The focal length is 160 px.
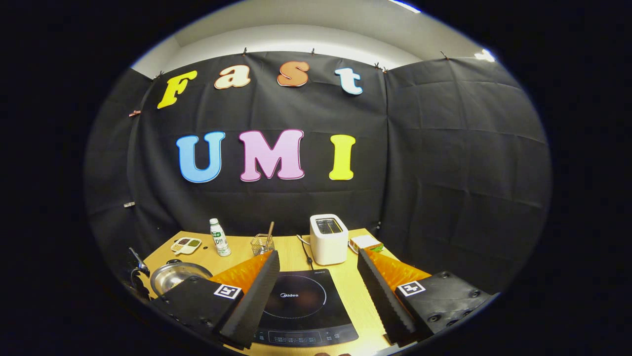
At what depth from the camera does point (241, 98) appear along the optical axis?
0.746 metres

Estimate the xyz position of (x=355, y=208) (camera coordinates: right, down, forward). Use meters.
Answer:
(0.261, 0.200, 1.038)

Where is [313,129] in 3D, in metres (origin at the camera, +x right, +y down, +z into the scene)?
(-0.023, -0.352, 0.891)

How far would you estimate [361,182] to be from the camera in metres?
1.016

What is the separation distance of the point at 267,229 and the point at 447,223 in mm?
1078

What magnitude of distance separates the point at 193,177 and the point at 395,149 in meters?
1.332

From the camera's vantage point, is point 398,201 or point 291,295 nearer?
point 291,295

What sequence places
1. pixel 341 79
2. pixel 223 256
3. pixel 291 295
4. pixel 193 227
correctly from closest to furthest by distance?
pixel 291 295 < pixel 223 256 < pixel 193 227 < pixel 341 79

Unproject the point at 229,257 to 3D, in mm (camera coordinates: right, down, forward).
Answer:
(-397, 384, 559)

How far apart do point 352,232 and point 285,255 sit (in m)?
0.388

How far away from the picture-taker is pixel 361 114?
0.947m

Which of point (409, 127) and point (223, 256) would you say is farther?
point (409, 127)

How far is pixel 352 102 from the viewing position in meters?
0.922

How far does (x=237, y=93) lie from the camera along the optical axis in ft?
2.399

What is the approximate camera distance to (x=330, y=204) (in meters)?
0.988

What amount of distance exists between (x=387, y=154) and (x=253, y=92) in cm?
100.9

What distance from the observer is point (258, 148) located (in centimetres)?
82.9

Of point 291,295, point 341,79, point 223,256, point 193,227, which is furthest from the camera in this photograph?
point 341,79

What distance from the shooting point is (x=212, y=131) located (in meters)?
0.733

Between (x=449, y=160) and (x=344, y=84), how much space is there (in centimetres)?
86.5

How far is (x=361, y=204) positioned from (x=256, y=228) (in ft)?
2.323

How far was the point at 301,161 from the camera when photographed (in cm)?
90.3

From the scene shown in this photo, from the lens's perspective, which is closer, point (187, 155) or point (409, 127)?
point (187, 155)
